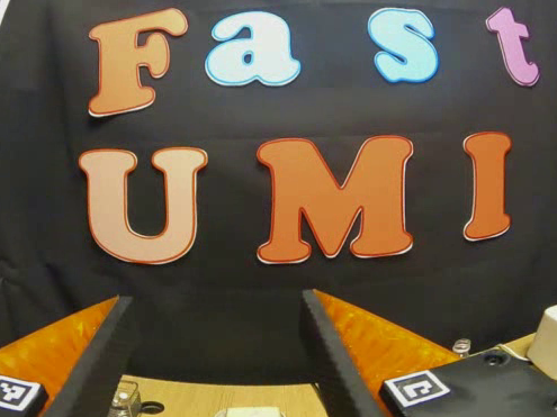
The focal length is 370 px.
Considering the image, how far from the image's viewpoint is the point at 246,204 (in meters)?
0.700

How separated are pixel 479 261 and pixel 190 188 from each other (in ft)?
2.193

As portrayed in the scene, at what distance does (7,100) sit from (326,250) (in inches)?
33.02

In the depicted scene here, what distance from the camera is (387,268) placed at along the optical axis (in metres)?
0.721

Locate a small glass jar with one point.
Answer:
[125,404]

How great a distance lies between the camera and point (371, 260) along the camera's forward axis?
0.714 metres

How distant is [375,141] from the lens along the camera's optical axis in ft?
2.252

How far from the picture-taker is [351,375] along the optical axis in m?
0.092

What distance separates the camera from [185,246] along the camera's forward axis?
70.4 cm

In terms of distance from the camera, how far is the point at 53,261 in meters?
0.716

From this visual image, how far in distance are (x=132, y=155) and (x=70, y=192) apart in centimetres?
18.2

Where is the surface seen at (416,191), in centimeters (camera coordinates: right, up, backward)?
(28.2, 2.6, -69.7)

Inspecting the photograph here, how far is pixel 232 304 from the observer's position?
2.368 feet

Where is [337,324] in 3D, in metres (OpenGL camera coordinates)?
(0.023, -0.048, -0.125)

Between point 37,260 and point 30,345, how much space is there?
0.790 m
